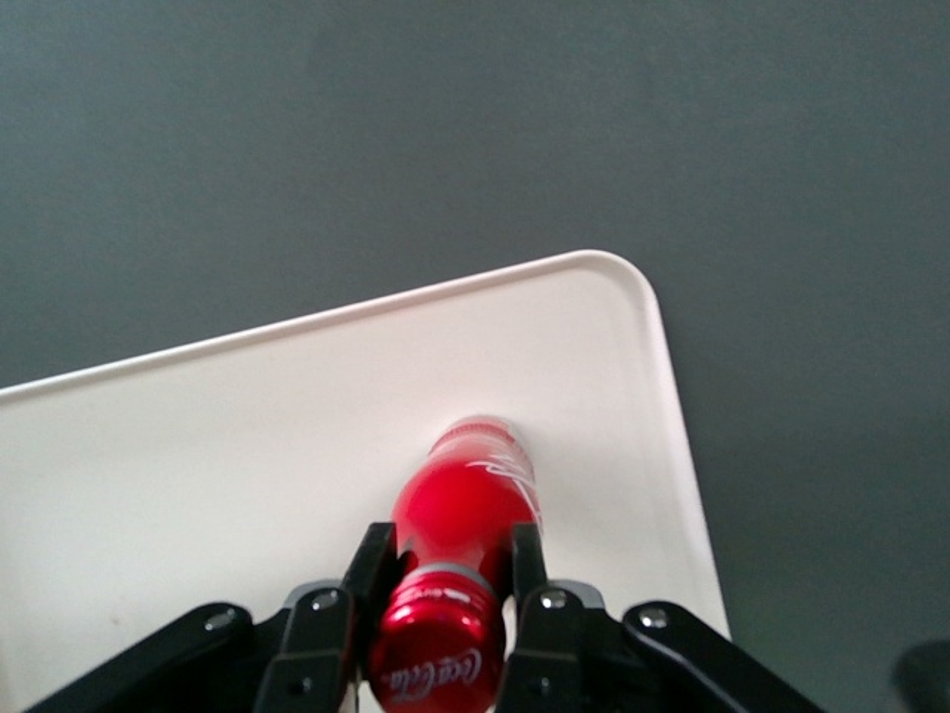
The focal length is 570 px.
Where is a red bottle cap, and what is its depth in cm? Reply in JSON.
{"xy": [437, 654], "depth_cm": 11.1}
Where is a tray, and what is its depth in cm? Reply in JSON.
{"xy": [180, 479], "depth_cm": 29.6}
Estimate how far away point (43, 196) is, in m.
0.29
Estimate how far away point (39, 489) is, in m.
0.29
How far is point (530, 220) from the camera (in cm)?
29.6
